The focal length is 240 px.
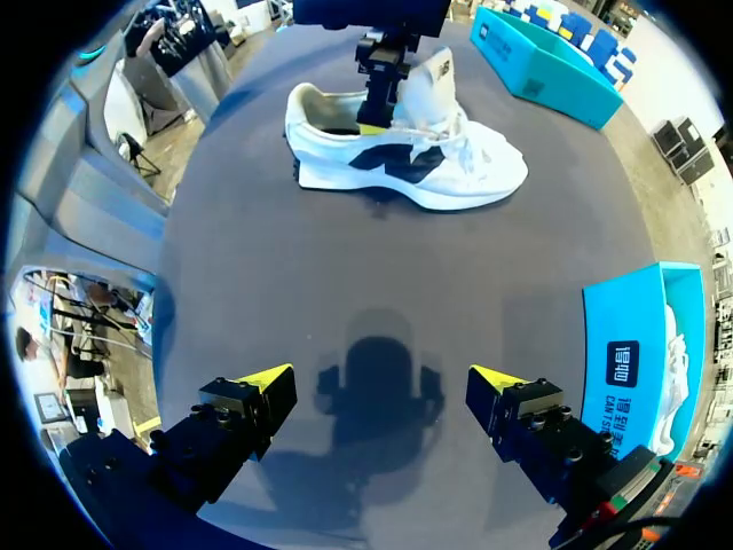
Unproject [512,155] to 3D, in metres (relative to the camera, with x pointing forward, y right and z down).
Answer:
(0.231, 0.157, -0.153)

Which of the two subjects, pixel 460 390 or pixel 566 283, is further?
pixel 566 283

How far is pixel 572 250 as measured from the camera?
26.6 cm

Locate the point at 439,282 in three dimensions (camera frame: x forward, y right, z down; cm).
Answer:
(25.7, 6.2, 0.1)

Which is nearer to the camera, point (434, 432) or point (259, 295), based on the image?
point (434, 432)

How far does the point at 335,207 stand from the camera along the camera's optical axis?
27.6cm

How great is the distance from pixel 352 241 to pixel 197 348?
0.814 feet

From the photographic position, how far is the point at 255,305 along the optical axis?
25.1cm

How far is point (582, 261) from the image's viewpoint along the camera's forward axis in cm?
26.2

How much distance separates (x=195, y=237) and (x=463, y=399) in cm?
41.1

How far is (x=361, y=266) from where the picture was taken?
0.856 ft

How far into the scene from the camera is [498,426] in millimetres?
74

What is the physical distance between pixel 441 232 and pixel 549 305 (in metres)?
0.168

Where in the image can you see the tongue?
[434, 80]

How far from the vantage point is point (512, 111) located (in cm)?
32.2

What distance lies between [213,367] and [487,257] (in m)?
0.362

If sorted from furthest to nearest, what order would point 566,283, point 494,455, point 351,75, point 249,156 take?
point 351,75
point 249,156
point 566,283
point 494,455

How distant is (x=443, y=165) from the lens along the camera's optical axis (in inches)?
9.17
